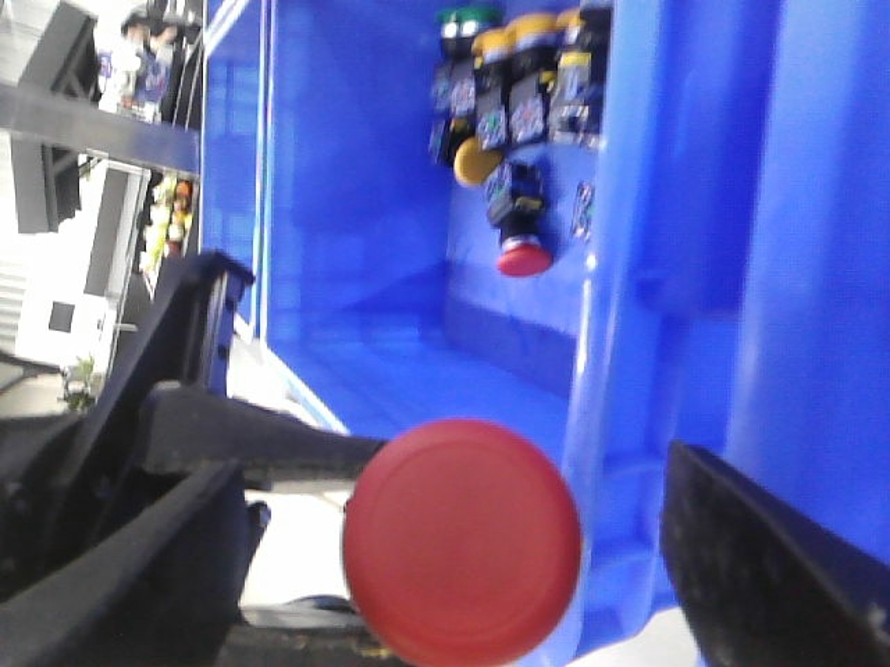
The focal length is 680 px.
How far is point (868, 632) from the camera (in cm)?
6.5
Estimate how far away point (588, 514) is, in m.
0.17
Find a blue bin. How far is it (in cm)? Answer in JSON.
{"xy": [616, 343], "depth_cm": 16.9}
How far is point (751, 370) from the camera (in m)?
0.14
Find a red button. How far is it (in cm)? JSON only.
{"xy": [462, 534], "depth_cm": 11.1}
